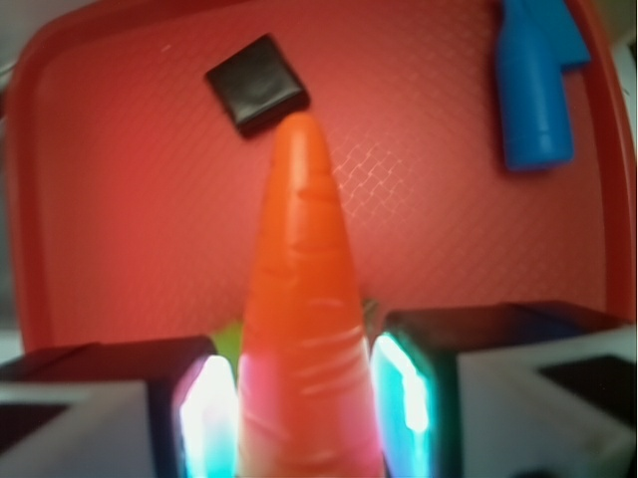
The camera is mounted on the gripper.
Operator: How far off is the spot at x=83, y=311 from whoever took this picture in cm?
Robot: 23.1
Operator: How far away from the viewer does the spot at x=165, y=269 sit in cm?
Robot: 22.0
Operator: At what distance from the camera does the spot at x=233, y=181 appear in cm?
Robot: 21.4
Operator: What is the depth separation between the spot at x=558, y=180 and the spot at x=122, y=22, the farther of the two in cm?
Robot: 3.2
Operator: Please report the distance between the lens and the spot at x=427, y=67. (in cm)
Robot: 19.6
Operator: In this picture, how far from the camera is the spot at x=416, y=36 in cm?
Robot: 19.6
